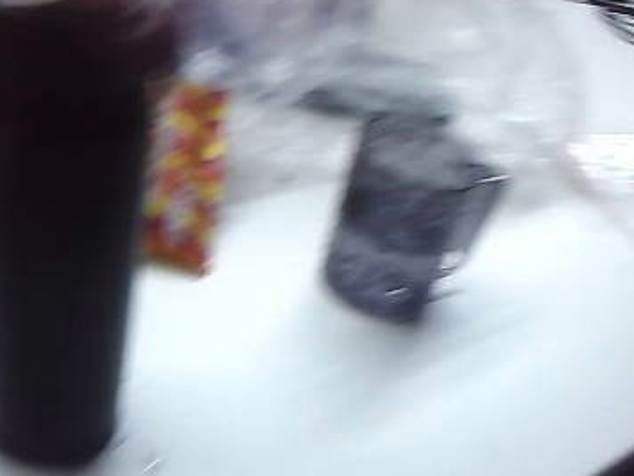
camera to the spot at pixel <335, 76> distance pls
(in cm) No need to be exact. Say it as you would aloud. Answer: Sixty-five centimetres.
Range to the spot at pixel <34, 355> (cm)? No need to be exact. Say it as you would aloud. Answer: Thirty centimetres.
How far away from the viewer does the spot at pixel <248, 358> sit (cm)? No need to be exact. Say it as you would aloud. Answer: Forty-two centimetres.
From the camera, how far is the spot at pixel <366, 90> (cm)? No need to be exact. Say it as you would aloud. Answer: Sixty-seven centimetres.
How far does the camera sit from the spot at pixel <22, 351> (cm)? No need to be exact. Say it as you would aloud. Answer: Thirty centimetres.
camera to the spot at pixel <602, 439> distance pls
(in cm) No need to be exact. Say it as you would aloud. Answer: Forty-four centimetres.
